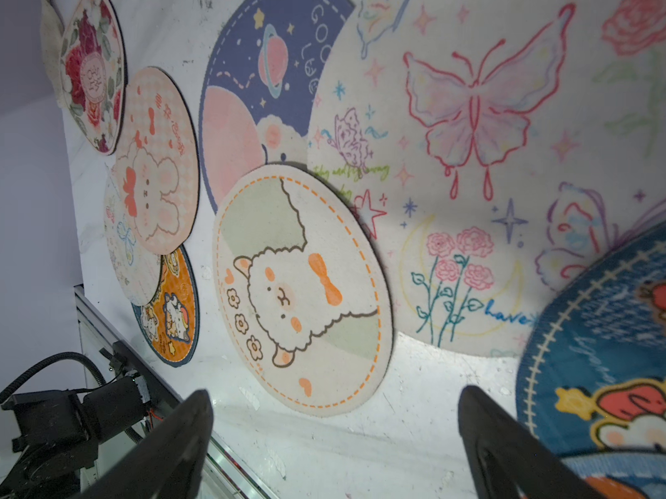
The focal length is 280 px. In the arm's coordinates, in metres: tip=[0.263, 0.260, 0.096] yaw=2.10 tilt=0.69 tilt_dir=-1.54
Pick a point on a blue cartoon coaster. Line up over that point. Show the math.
Blue cartoon coaster: pixel (272, 49)
Where the gripper would land: (417, 322)
Gap right in the image ~ -0.106 m
Gap up in the image ~ 0.158 m
Image right, in the arm's axes = (cos(yaw), sin(yaw)) = (cos(2.10), sin(2.10)) = (-0.505, 0.863)
Image up, in the arm's axes = (-sin(yaw), cos(yaw)) = (-0.863, -0.505)
Move = gap right * image right + gap up * image up = -0.106 * (-0.505, 0.863) + 0.158 * (-0.863, -0.505) = (-0.083, -0.171) m
Target = tip + move = (0.263, 0.260) + (-0.083, -0.171) = (0.180, 0.089) m
Distance to move = sqrt((-0.083)**2 + (-0.171)**2) = 0.190 m
Lined up to begin with (within 0.02 m)? 0.190 >= 0.02, so no
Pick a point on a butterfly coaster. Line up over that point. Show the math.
Butterfly coaster: pixel (494, 134)
Where the gripper would land: (417, 322)
Gap right in the image ~ 0.031 m
Gap up in the image ~ 0.092 m
Image right, in the arm's axes = (cos(yaw), sin(yaw)) = (cos(2.10), sin(2.10)) = (-0.505, 0.863)
Image up, in the arm's axes = (-sin(yaw), cos(yaw)) = (-0.863, -0.505)
Move = gap right * image right + gap up * image up = 0.031 * (-0.505, 0.863) + 0.092 * (-0.863, -0.505) = (-0.095, -0.020) m
Target = tip + move = (0.263, 0.260) + (-0.095, -0.020) = (0.168, 0.240) m
Distance to move = sqrt((-0.095)**2 + (-0.020)**2) = 0.097 m
Lined up to begin with (within 0.02 m)? 0.097 >= 0.02, so no
